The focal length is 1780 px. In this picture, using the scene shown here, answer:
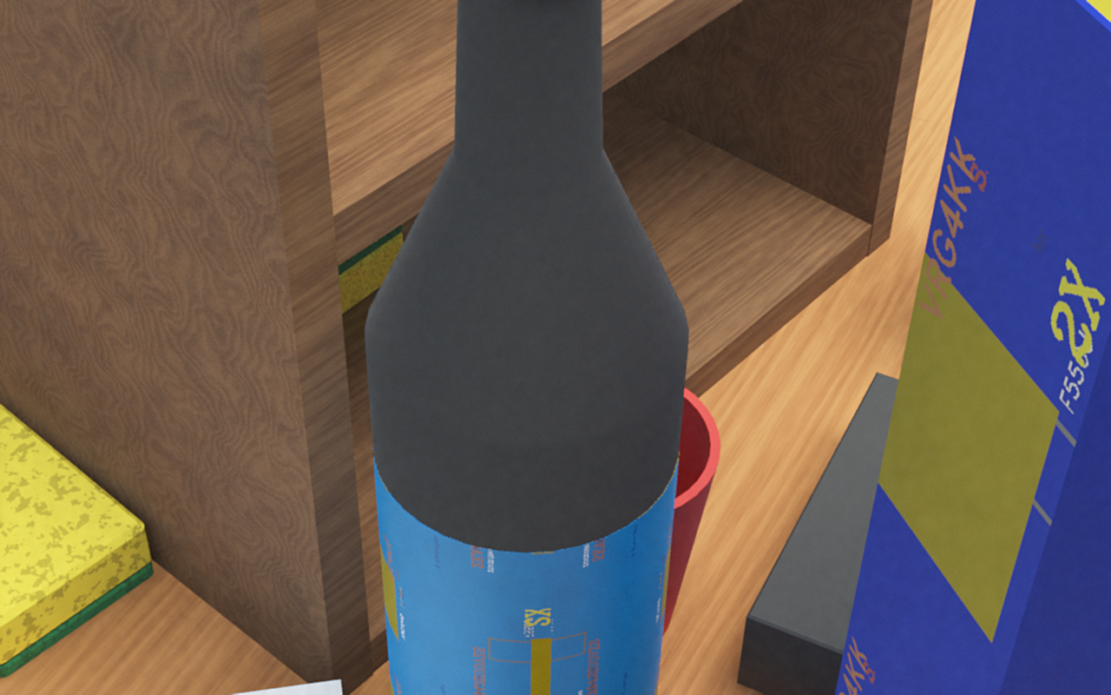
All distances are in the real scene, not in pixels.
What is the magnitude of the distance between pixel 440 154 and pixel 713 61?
28.9 cm

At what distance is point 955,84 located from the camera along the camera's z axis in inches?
32.46

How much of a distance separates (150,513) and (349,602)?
0.287ft

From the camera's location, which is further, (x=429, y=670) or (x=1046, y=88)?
(x=429, y=670)

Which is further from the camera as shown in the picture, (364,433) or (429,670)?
(364,433)

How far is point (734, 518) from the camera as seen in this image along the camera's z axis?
0.625m

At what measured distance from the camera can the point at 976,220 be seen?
1.101ft

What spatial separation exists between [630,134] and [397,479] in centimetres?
37.3

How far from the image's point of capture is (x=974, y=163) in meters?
0.332

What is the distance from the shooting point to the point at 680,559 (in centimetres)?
55.1

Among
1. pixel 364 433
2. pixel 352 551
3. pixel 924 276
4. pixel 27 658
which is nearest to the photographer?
pixel 924 276

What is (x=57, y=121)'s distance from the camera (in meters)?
0.485

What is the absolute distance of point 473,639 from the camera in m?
0.439

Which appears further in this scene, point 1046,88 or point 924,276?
point 924,276

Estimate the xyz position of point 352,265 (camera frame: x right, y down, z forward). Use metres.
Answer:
(-0.076, -0.031, 0.664)

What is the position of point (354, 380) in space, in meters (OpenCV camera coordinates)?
(-0.073, 0.012, 0.649)

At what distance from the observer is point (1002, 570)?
0.358 m

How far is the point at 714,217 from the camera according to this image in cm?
72.3

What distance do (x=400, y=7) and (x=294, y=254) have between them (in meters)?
0.110

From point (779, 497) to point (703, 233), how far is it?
0.429ft

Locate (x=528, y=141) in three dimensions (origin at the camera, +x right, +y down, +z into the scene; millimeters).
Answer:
(-6, -42, 362)

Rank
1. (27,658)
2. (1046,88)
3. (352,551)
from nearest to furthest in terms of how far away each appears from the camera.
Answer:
1. (1046,88)
2. (352,551)
3. (27,658)

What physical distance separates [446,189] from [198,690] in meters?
0.250
